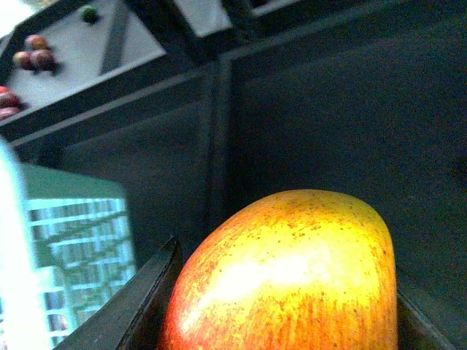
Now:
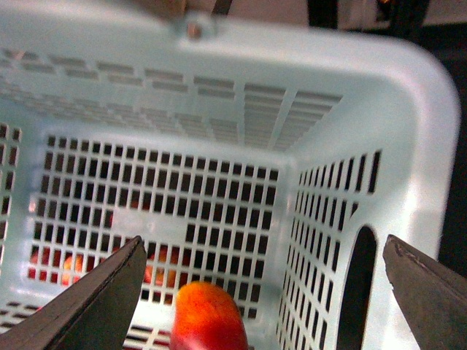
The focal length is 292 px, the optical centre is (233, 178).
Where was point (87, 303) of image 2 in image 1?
on the gripper
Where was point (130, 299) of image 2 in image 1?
on the gripper
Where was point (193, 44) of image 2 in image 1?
out of view
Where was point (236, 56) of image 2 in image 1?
out of view
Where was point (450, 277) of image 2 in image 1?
on the gripper
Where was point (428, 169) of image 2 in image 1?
out of view
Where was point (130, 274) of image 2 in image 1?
on the gripper
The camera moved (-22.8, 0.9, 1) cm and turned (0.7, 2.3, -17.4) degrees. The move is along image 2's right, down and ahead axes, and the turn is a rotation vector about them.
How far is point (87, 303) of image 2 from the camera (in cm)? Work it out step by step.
In image 1: it moves with the camera, so can't triangulate
Depth by eye ≈ 7.0 cm
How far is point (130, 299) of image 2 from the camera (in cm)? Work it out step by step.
In image 1: it moves with the camera, so can't triangulate
Depth by eye ≈ 9.0 cm
